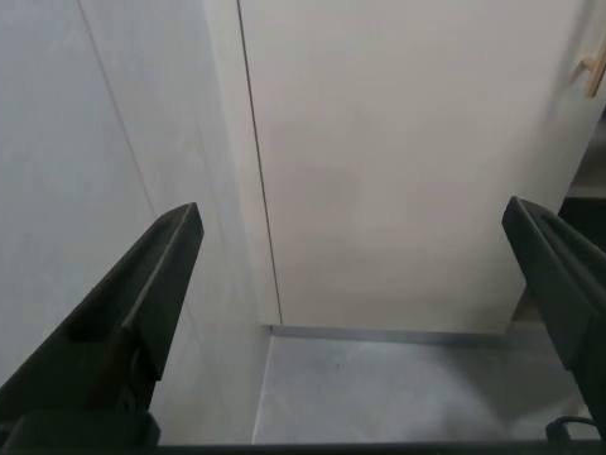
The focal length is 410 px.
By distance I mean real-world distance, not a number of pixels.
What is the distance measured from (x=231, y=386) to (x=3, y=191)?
43.3cm

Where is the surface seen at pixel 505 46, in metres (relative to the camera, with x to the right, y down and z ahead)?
(0.213, -0.190, 0.420)

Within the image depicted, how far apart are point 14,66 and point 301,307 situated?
595 millimetres

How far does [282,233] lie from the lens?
612 mm

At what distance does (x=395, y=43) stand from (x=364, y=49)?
0.034m

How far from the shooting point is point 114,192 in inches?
9.94

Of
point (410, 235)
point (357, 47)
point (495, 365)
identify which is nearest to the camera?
point (357, 47)

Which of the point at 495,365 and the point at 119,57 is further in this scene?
the point at 495,365

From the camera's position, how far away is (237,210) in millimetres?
562

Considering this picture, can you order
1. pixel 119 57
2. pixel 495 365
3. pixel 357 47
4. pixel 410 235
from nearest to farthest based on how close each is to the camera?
pixel 119 57, pixel 357 47, pixel 410 235, pixel 495 365

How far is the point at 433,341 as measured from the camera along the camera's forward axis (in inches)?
32.86

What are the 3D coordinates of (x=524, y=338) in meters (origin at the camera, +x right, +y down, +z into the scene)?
(0.447, 0.223, 0.799)

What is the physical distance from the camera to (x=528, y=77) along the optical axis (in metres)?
0.438

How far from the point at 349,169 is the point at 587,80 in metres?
0.284

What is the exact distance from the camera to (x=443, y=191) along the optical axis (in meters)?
0.542

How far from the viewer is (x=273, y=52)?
44.7cm

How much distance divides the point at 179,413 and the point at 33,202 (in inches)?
10.09

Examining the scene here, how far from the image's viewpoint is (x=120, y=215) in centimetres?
26.1

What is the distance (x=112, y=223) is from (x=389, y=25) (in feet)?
1.091

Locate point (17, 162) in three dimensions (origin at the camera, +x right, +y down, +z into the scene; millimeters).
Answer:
(-120, -27, 179)

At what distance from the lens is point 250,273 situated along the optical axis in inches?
25.52

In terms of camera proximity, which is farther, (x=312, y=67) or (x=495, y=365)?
(x=495, y=365)

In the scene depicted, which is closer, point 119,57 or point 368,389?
point 119,57
